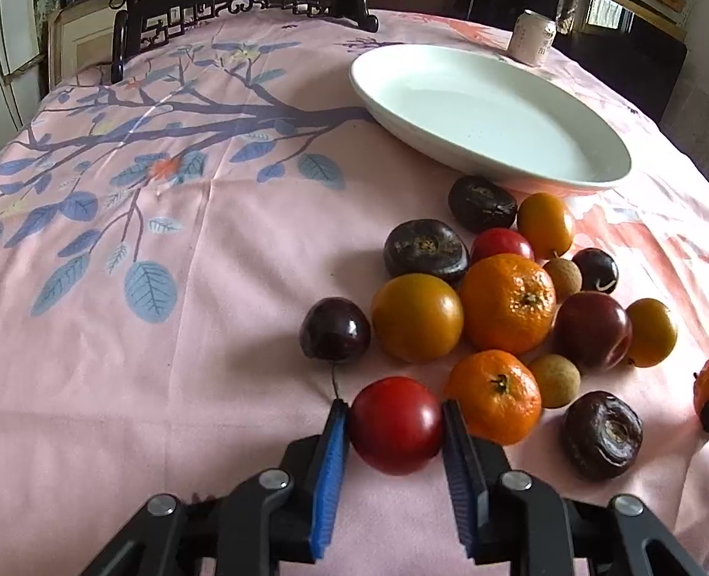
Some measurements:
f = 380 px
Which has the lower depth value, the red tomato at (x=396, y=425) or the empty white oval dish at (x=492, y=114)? the red tomato
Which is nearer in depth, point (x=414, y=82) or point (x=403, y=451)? point (x=403, y=451)
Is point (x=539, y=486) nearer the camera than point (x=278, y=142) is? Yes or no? yes
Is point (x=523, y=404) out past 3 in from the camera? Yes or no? yes
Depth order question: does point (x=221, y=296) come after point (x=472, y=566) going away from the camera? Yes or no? yes
